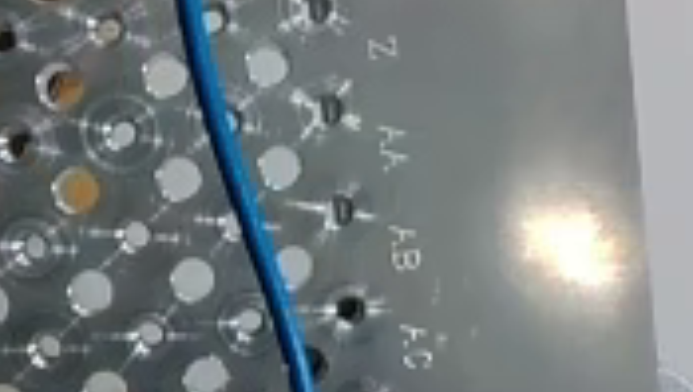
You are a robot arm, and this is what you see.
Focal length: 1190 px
the point at (21,1) camera distance - 22.9cm
depth at the point at (223,374) - 23.3cm
the point at (148,29) z distance from camera - 23.2cm
dist the point at (223,374) to the point at (615,251) - 8.3cm
distance from camera to the point at (405,17) - 23.8cm
camera-to-point at (548,338) distance - 24.0cm
